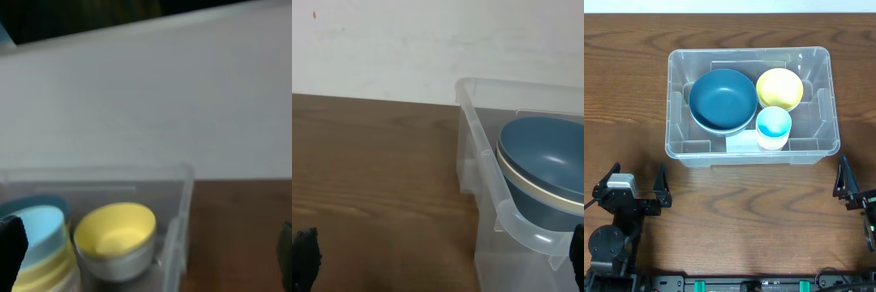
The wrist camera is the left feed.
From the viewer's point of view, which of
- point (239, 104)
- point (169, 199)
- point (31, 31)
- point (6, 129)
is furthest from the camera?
point (6, 129)

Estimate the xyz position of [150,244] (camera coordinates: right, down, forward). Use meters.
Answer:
(0.006, 0.131, 0.350)

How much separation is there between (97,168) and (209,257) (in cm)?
39.7

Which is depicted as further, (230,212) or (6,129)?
(6,129)

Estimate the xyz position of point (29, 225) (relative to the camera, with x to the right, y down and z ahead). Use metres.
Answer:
(-0.121, 0.082, 0.273)

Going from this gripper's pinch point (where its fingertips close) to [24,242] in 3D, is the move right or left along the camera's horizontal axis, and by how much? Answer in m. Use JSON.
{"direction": "left", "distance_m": 0.045}

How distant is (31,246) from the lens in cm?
22.1

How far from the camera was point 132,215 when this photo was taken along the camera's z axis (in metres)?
0.426

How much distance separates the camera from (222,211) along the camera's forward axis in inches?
19.74

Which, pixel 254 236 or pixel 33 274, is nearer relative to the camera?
pixel 33 274

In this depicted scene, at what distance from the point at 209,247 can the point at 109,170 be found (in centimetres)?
35.7

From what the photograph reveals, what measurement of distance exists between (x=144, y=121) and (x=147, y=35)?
0.625 feet

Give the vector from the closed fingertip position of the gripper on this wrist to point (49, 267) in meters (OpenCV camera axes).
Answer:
(-0.086, 0.074, 0.140)

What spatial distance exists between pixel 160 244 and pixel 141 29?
16.96 inches

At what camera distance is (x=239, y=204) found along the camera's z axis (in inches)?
20.32

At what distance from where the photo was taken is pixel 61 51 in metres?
0.626

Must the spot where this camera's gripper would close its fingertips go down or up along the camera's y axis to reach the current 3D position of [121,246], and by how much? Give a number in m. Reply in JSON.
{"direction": "down", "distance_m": 0.122}

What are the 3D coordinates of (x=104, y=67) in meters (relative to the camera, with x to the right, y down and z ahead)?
(-0.094, -0.181, 0.607)

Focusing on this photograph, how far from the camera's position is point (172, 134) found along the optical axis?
2.009 ft

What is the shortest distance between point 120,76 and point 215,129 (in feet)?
0.806

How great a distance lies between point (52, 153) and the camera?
28.80 inches

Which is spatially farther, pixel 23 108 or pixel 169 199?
pixel 23 108

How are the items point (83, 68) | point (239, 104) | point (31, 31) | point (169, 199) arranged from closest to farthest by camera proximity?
point (169, 199)
point (239, 104)
point (83, 68)
point (31, 31)

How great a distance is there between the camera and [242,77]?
1.745ft

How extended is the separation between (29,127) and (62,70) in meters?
0.195

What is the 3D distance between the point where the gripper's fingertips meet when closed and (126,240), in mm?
345

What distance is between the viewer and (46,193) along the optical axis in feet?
1.575
